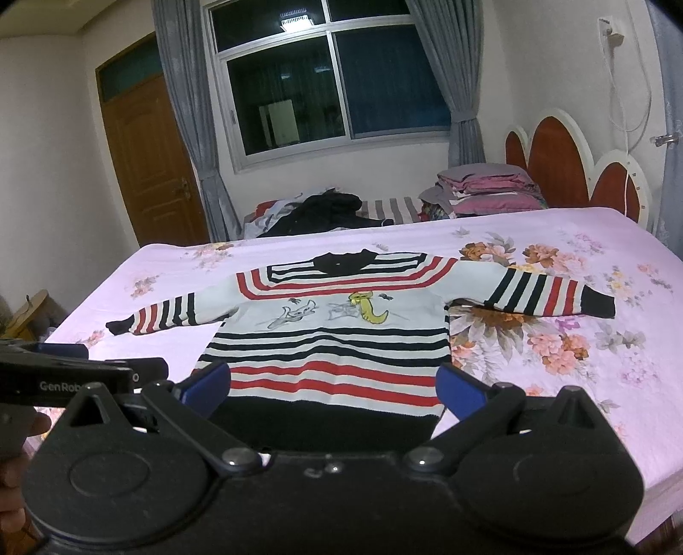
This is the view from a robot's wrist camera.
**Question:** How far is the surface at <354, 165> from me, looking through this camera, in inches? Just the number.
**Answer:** 84.3

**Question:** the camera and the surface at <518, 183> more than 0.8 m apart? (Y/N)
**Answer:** Y

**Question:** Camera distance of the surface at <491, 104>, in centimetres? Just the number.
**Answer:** 176.9

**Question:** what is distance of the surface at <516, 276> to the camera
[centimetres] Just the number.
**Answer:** 58.7

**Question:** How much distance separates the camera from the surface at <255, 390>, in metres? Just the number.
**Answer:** 0.454

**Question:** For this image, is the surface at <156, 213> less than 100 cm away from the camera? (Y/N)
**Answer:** N

